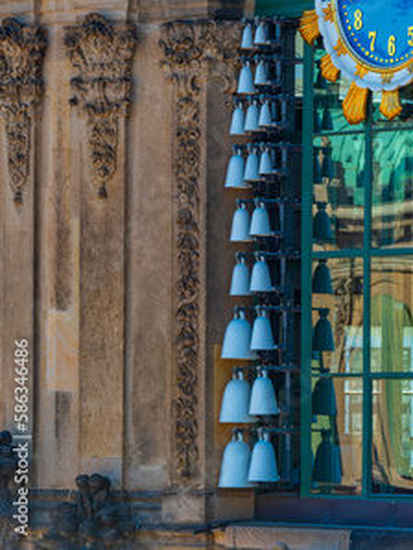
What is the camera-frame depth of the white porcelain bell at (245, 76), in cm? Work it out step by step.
Edges: (246, 61), (246, 94)
Real size parallel to the image plane ≈ 24.5 cm
Apparent size = 94 - 61 = 33 px
Focal length ≈ 2900 px
Depth = focal length · real size / apparent size = 2900 · 24.5 / 33 = 2153.0 cm
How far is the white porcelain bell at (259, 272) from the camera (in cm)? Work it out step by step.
Edges: (260, 255), (262, 292)
Real size parallel to the image plane ≈ 27.6 cm
Apparent size = √((262 - 260)² + (292 - 255)²) = 37 px
Depth = focal length · real size / apparent size = 2900 · 27.6 / 37 = 2163.2 cm
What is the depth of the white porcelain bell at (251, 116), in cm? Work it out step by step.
Edges: (252, 100), (251, 131)
Real size parallel to the image plane ≈ 23.4 cm
Apparent size = √((252 - 251)² + (131 - 100)²) = 31 px
Depth = focal length · real size / apparent size = 2900 · 23.4 / 31 = 2189.0 cm
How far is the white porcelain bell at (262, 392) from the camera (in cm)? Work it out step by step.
Edges: (261, 368), (271, 416)
Real size parallel to the image plane ≈ 35.4 cm
Apparent size = √((271 - 261)² + (416 - 368)²) = 49 px
Depth = focal length · real size / apparent size = 2900 · 35.4 / 49 = 2095.1 cm
